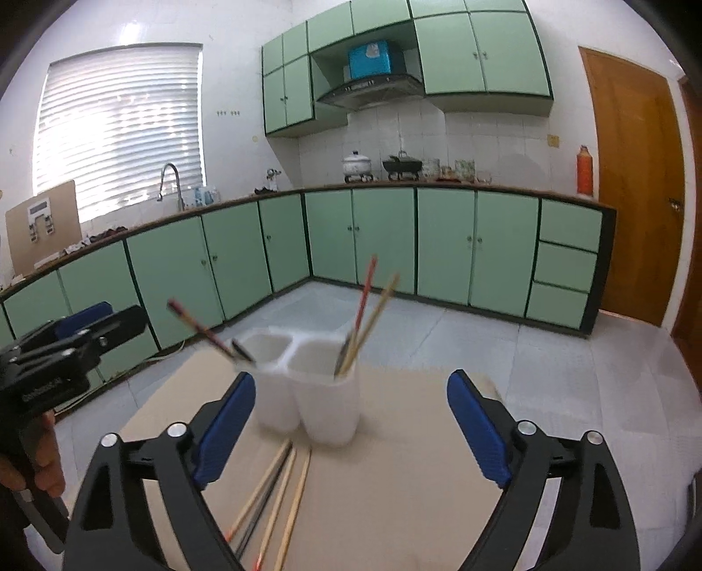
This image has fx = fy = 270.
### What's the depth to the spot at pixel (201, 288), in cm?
142.4cm

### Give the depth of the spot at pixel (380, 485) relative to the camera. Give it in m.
0.246m

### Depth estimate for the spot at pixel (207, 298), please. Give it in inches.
57.9in

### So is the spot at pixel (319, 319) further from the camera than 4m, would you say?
No

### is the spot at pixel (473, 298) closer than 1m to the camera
No

